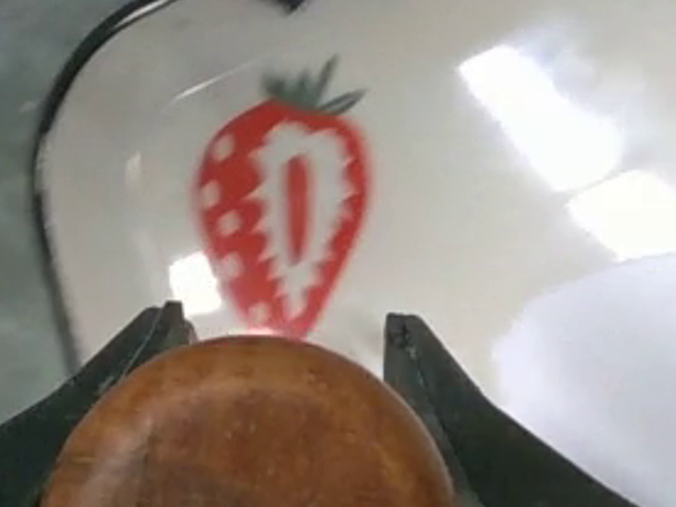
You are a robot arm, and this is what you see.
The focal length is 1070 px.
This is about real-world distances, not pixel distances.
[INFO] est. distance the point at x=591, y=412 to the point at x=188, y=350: 151 mm
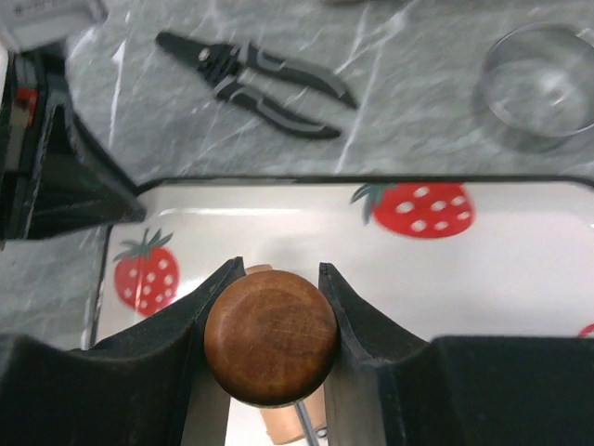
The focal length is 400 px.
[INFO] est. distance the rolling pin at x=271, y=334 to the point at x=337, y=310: 19 mm
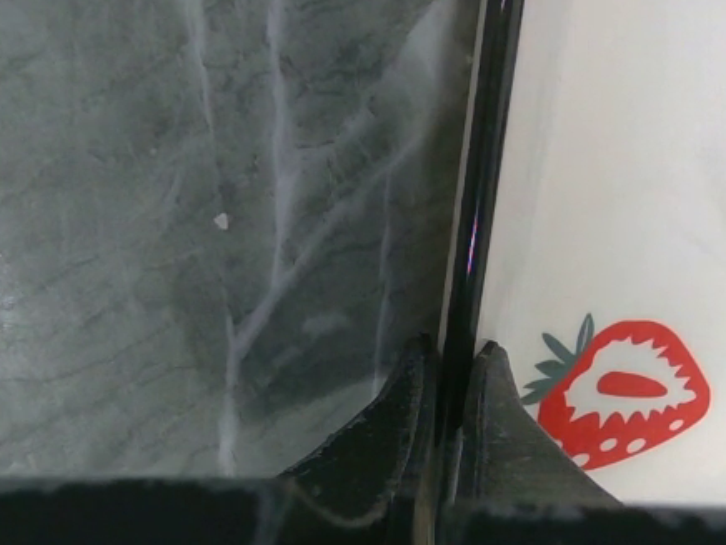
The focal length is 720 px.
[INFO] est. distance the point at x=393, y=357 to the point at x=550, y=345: 38 mm
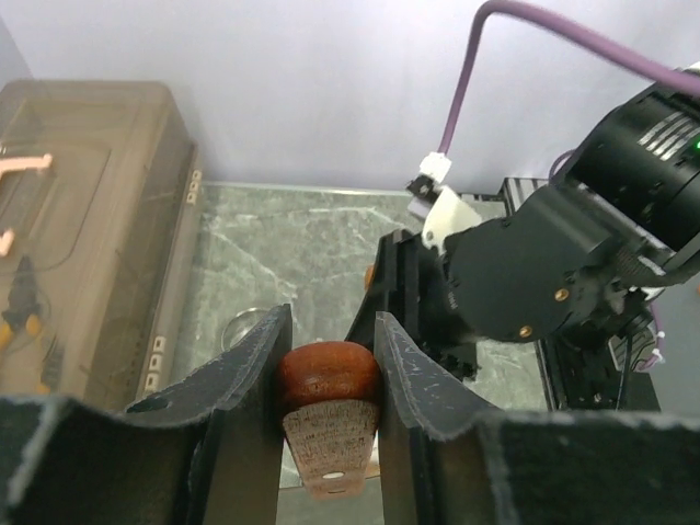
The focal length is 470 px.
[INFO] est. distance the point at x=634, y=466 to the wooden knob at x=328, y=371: 79 mm
